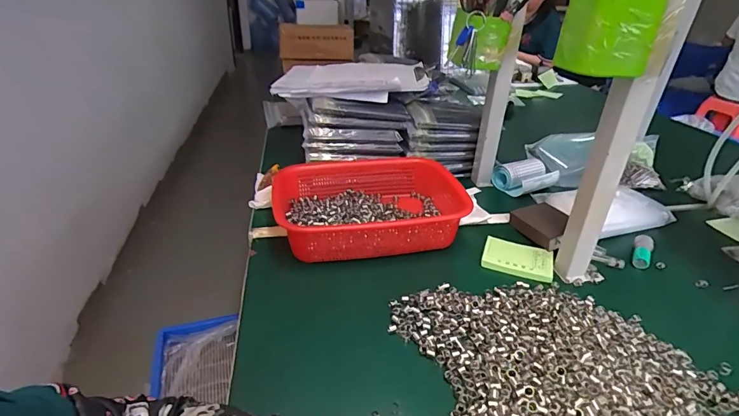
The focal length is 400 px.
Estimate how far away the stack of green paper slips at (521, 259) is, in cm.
58.2
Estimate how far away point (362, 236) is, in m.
0.600
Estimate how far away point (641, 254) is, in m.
0.591
